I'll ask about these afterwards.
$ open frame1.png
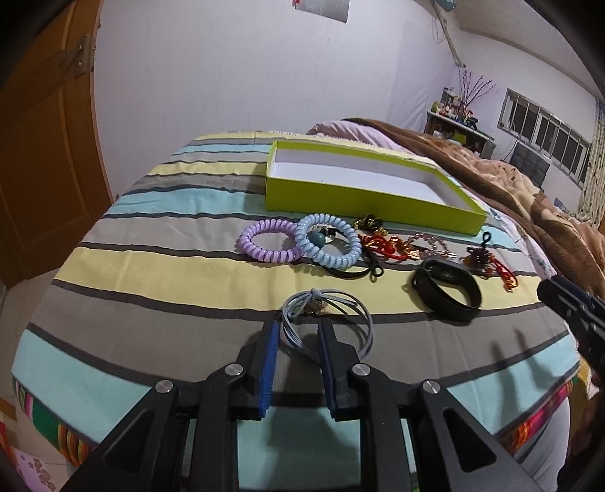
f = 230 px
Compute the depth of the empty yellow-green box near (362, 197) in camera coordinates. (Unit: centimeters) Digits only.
20.9
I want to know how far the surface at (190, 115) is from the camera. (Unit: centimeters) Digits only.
94.2
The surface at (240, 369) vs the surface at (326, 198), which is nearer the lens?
surface at (240, 369)
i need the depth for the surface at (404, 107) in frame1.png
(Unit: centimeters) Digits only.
161.5
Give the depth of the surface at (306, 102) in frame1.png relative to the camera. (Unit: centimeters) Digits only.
122.3
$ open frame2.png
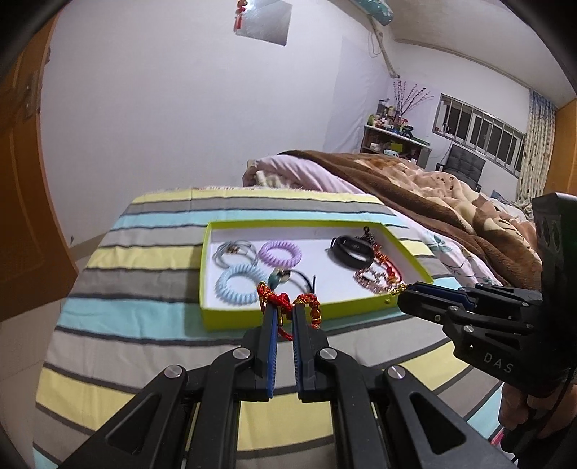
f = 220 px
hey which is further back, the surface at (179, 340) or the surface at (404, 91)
surface at (404, 91)
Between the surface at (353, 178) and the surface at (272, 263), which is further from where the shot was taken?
surface at (353, 178)
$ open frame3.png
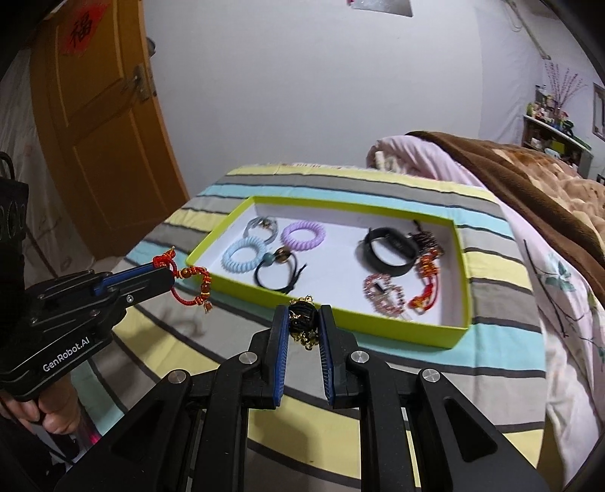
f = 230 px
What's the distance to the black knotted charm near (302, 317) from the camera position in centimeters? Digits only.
11.6
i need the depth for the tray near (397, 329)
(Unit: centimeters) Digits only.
16.3
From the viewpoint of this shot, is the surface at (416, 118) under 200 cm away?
yes
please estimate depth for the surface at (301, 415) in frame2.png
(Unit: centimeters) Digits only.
14.2
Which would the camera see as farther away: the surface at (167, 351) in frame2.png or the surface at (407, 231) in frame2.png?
surface at (407, 231) in frame2.png
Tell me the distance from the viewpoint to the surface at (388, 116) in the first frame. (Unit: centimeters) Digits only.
161.4
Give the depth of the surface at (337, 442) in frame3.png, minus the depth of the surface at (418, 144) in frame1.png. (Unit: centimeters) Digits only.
-52.8
